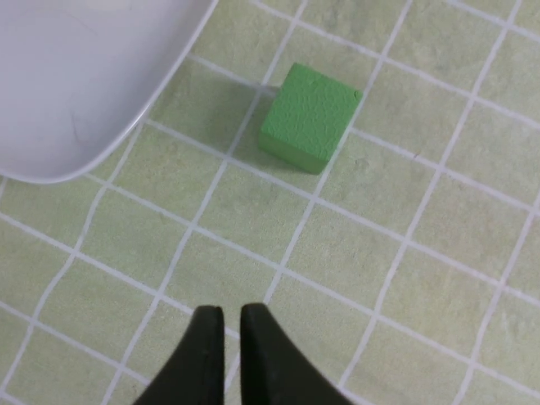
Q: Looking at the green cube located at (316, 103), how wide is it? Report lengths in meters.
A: about 0.034 meters
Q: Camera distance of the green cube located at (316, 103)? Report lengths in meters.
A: about 0.229 meters
